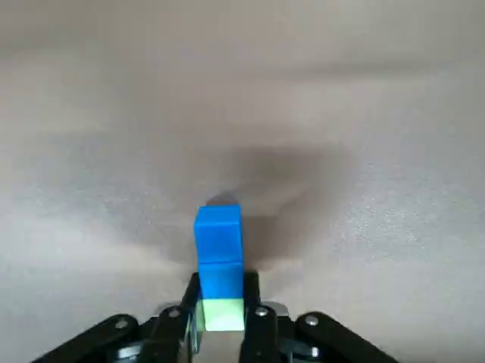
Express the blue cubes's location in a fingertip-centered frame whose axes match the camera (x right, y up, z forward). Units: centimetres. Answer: (-0.1, 2.9, -3.3)
